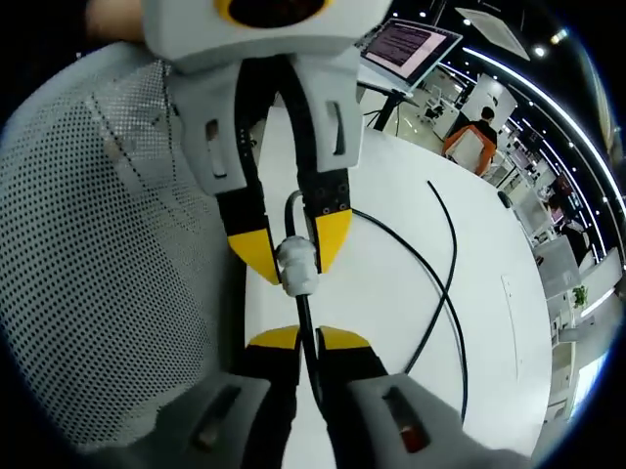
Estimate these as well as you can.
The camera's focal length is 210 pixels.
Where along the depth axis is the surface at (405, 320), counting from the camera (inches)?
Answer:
Approximately 8.9 in
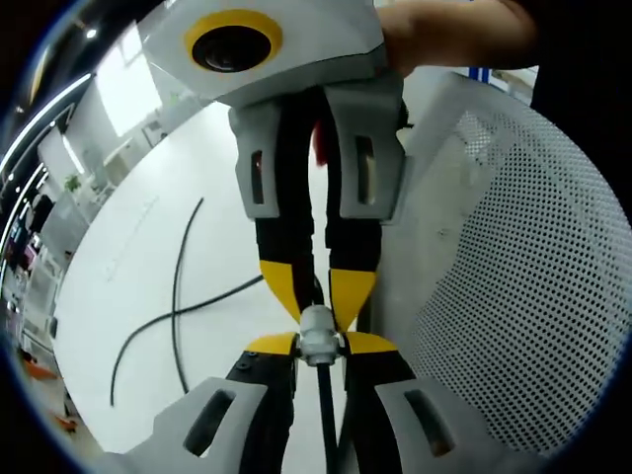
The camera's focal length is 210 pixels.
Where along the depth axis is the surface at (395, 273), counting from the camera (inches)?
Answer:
Approximately 9.6 in
